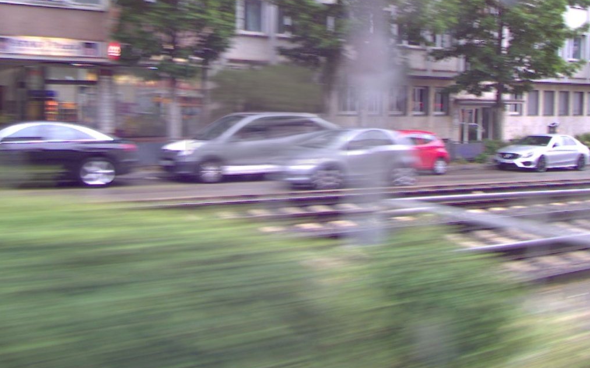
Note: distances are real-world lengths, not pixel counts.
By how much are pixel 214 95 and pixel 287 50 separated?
3.69 meters

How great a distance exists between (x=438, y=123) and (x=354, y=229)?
76.1 ft

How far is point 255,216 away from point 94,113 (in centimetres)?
1343

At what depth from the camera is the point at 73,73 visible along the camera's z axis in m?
23.4

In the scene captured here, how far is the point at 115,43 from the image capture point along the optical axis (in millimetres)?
18722

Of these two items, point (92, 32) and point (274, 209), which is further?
point (92, 32)

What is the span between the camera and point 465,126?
1243 inches

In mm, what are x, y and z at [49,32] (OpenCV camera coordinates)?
(-8215, -4843, 18393)

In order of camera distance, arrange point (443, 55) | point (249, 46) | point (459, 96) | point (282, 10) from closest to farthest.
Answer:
point (282, 10) → point (249, 46) → point (443, 55) → point (459, 96)

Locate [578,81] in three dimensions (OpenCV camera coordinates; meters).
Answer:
(17.52, -6.18, 36.23)

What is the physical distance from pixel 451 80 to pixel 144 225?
762 inches

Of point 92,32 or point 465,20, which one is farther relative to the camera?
point 465,20

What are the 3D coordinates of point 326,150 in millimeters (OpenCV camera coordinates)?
(735, -763, 13618)

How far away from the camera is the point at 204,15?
15424 mm

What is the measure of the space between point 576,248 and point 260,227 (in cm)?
407

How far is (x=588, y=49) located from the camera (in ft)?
118

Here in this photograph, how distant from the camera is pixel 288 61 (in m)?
23.6

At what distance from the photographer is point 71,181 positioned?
1282 cm

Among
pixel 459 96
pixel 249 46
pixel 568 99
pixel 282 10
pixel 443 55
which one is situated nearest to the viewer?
pixel 282 10

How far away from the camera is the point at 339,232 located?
7.67 meters

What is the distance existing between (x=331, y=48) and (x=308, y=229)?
13131mm

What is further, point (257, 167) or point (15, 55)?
point (15, 55)

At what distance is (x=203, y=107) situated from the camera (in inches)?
880
